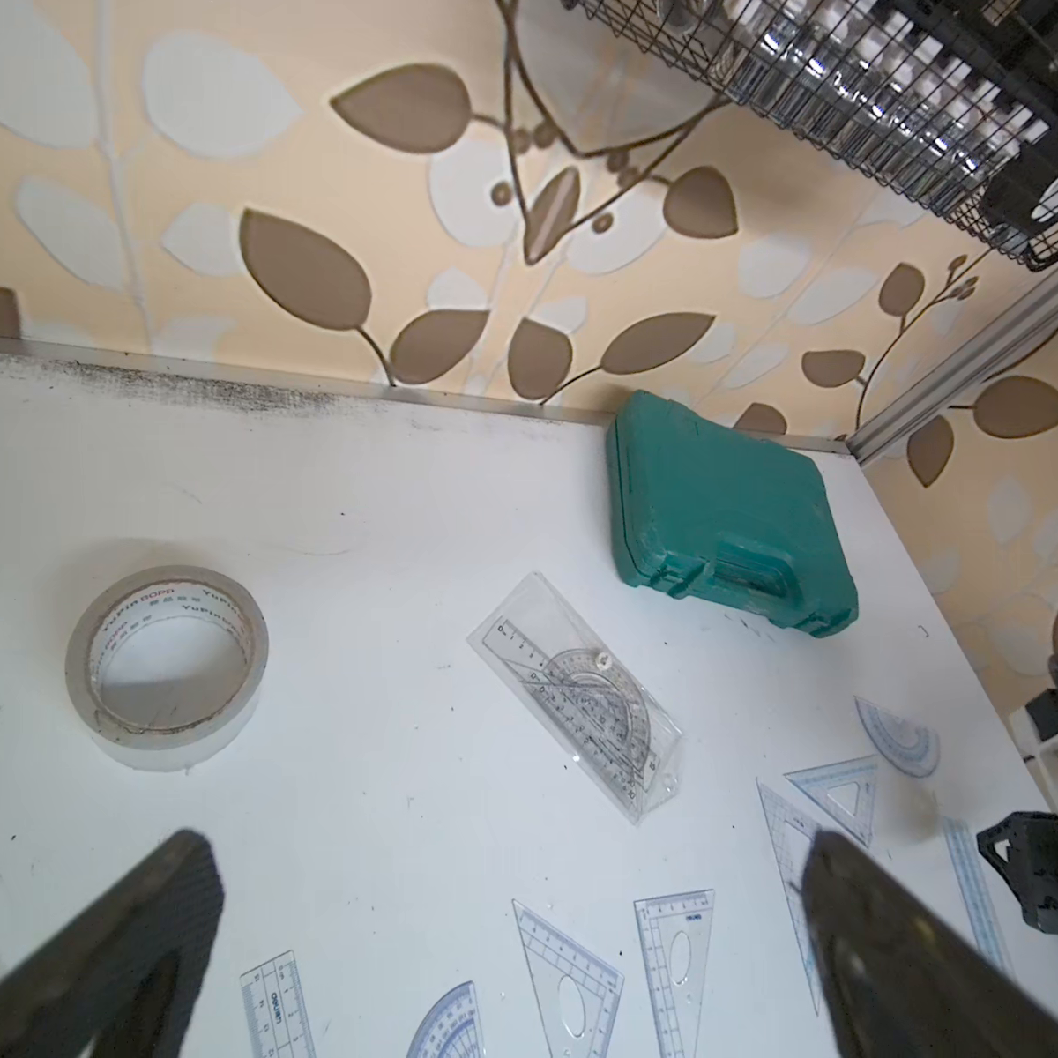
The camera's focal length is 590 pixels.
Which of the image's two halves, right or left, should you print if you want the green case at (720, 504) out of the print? left
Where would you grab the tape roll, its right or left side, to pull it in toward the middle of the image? right
